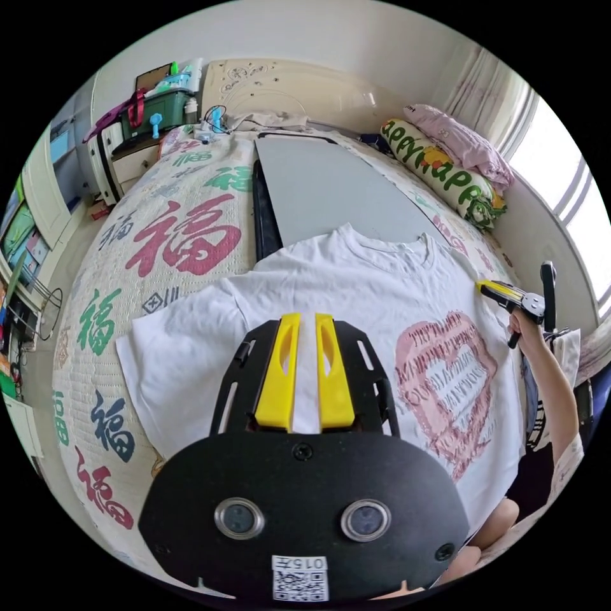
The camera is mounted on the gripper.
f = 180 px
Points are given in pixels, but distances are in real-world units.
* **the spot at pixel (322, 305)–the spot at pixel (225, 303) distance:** 14.4 cm
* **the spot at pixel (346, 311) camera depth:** 27.0 cm
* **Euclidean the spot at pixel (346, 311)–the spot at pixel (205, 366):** 21.7 cm
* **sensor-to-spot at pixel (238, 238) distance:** 32.9 cm
